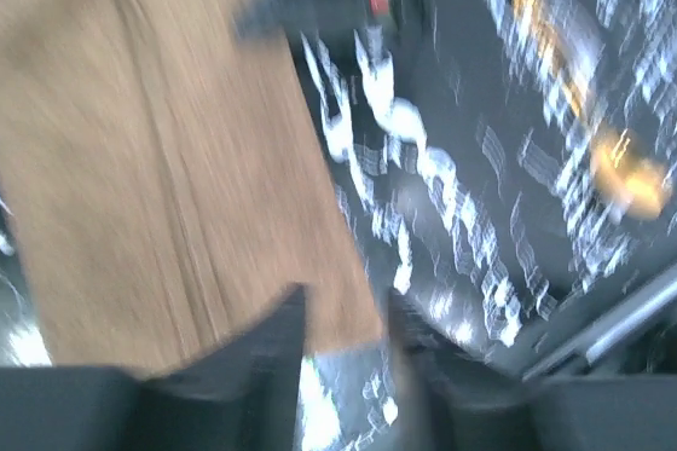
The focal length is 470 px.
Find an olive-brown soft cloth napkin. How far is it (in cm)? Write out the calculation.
Position in the image: (154, 146)
Edge pixels: (6, 201), (304, 102)
Size in pixels = √((304 − 6)² + (201 − 102)²) = 314 px
Real size ≈ 16.7 cm
Depth = focal length × real size ÷ size in pixels = 470 × 16.7 ÷ 314 = 25.0 cm
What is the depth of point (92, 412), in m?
0.03
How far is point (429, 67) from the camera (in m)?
0.33
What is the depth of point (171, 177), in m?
0.26
